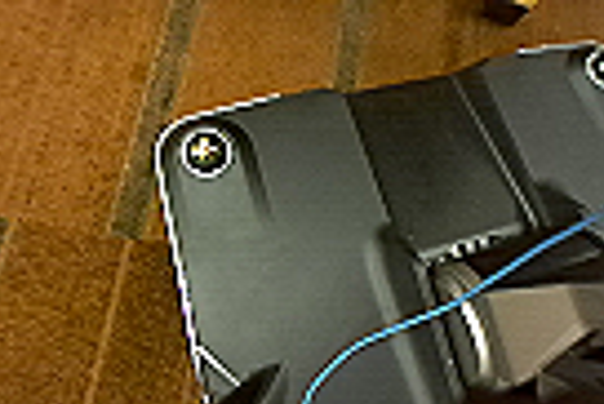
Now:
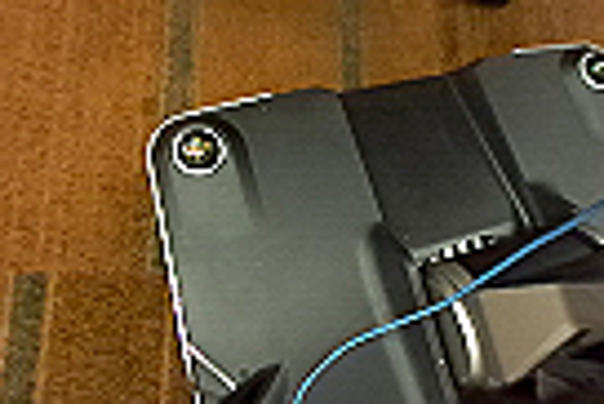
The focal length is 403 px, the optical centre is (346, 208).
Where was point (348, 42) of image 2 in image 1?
[348, 39]
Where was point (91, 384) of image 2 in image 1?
[30, 334]
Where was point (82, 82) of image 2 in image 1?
[77, 40]
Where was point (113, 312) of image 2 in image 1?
[65, 268]
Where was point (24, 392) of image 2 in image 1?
out of view
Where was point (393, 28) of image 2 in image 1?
[395, 32]
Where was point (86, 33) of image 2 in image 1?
out of view
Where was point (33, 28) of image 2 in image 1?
out of view
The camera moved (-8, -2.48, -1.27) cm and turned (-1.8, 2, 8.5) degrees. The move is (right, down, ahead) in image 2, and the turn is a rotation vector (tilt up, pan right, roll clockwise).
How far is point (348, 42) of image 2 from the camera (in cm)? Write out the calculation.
Match in image 1: (348, 39)
Lens distortion: small
Corrected for the turn = (348, 39) rotated by (1.8, -2, -8.5) degrees = (308, 26)
Parallax in x = 308 − 348 = -40 px
Pixels from centre = 308 − 346 = -38 px
Depth = (focal length × move right − pixels from centre × move ahead) ÷ parallax = (403 × (-8) − (-38) × (-1.27)) ÷ (-40) = (-3224 − 48.26) ÷ (-40) = -3272.26 ÷ (-40) = 81.8 cm
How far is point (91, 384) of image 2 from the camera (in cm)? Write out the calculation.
Match in image 1: (30, 334)
Lens distortion: small
Corrected for the turn = (30, 334) rotated by (1.8, -2, -8.5) degrees = (32, 370)
Parallax in x = 32 − 91 = -59 px
Pixels from centre = 32 − 346 = -314 px
Depth = (focal length × move right − pixels from centre × move ahead) ÷ parallax = (403 × (-8) − (-314) × (-1.27)) ÷ (-59) = (-3224 − 398.78) ÷ (-59) = -3622.78 ÷ (-59) = 61.4 cm
